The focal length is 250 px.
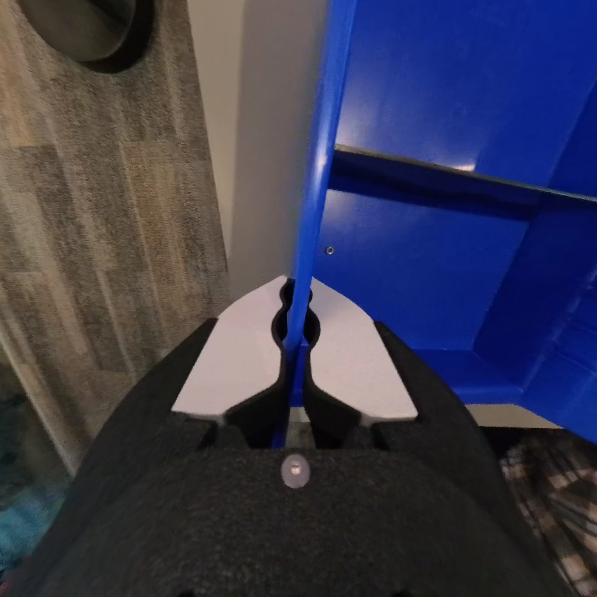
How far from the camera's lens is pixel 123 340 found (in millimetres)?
1201

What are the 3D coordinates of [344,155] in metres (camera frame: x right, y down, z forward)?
(0.023, -0.073, 0.127)

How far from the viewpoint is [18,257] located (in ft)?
3.552

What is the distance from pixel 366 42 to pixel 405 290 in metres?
0.163

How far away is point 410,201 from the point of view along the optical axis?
18.1cm

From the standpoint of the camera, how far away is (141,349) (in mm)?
1209

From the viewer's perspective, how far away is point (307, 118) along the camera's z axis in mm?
183

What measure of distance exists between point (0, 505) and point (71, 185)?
2.482 m

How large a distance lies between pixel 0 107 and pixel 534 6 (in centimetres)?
147.4

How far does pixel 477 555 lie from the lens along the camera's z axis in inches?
1.57

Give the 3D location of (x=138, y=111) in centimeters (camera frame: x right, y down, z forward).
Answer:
(-54.0, -63.0, 84.5)

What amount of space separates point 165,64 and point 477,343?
3.682 feet

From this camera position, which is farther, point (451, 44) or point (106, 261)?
point (106, 261)

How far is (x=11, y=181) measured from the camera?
96.7 cm

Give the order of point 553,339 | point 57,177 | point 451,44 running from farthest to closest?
point 57,177 → point 553,339 → point 451,44

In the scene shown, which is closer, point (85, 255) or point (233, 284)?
point (233, 284)

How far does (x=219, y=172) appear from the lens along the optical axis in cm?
20.1
